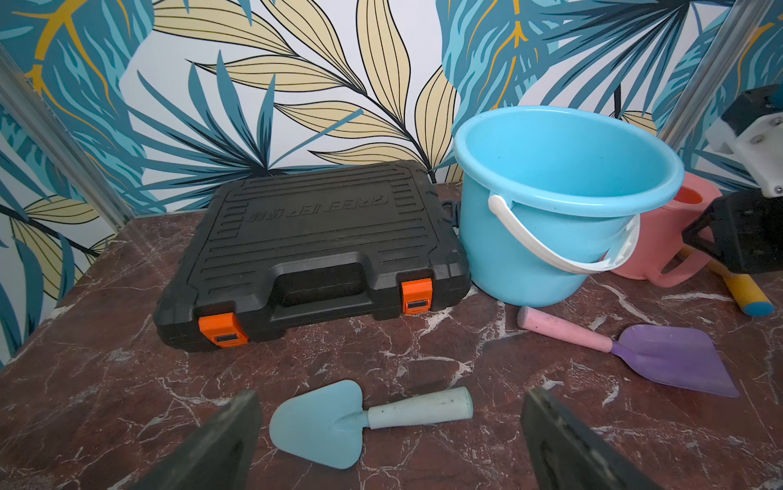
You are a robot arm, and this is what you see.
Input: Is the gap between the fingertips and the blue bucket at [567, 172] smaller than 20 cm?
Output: Nope
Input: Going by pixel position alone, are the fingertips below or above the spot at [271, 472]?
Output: Above
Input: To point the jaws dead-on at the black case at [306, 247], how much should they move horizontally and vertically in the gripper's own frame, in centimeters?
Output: 10.9 left, 7.6 down
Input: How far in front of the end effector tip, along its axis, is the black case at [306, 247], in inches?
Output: 9.9
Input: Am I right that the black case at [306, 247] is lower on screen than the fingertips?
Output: Nope
